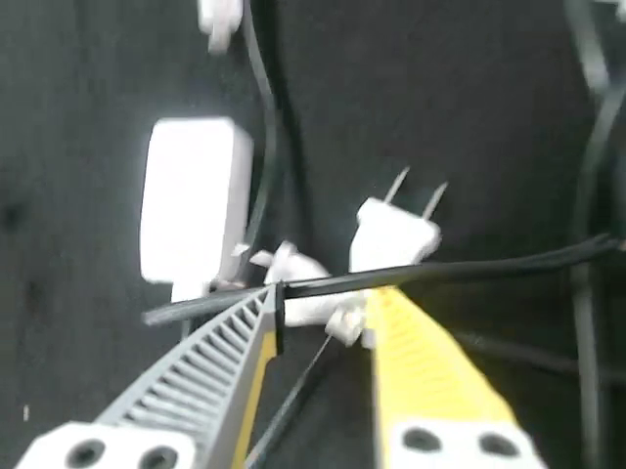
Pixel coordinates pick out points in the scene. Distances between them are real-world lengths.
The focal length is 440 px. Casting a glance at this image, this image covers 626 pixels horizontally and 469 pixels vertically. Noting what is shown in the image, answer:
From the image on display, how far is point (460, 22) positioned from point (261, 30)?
71mm

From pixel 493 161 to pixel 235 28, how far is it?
10.4 centimetres

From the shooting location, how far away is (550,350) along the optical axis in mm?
128

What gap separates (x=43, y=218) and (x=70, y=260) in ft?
0.075

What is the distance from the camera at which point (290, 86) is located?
16.2cm

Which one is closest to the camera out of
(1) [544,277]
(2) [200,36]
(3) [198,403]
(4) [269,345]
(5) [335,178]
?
(3) [198,403]

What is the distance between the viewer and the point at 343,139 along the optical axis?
15.4 cm

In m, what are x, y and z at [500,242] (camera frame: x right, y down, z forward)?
(0.060, 0.004, 0.136)

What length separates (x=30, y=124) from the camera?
0.623ft

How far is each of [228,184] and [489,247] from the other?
8.4cm

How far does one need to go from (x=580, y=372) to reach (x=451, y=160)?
72 millimetres

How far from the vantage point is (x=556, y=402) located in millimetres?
126

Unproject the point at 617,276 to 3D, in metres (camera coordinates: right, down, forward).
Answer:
(0.090, 0.014, 0.127)

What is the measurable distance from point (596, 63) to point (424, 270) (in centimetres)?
8.9

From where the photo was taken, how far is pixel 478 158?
0.142m

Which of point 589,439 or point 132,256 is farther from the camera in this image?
point 132,256

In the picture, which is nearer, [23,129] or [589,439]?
[589,439]

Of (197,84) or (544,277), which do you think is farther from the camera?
(197,84)

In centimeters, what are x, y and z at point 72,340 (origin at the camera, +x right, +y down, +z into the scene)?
(-8.7, 4.2, 16.8)

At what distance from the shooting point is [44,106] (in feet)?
0.621

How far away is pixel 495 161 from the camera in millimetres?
141

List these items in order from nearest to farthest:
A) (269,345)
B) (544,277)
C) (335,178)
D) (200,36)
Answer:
(269,345) → (544,277) → (335,178) → (200,36)

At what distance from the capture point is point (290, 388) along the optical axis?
0.145 metres
